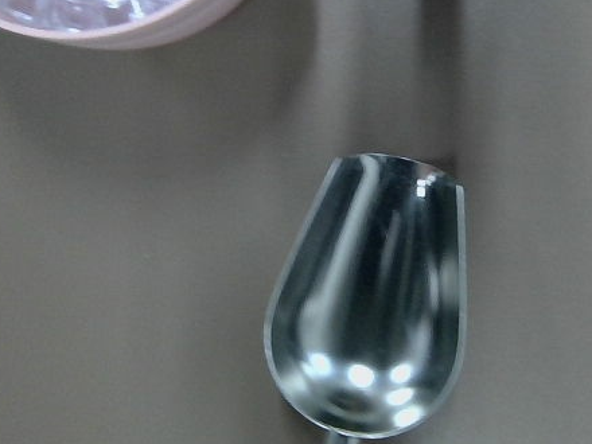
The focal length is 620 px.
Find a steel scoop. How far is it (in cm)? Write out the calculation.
Position in the image: (367, 311)
Edges: (264, 343), (463, 343)
Apparent size = 463 − 264 = 199 px
Real size ≈ 10.1 cm
Depth = focal length × real size ÷ apparent size = 620 × 10.1 ÷ 199 = 31.5 cm
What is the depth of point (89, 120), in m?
0.368
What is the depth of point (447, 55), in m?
0.356
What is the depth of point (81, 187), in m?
0.365
